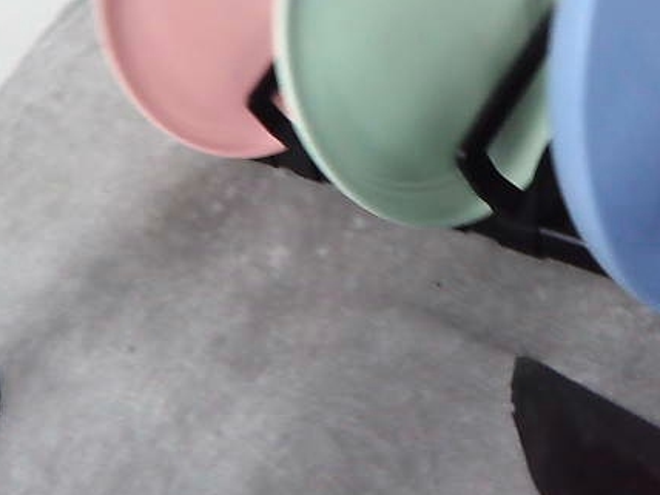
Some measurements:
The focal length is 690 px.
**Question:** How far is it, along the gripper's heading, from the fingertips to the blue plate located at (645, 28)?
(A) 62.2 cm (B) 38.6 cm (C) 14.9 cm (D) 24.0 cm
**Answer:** C

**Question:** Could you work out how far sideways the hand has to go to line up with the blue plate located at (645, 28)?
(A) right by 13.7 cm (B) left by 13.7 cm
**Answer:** A

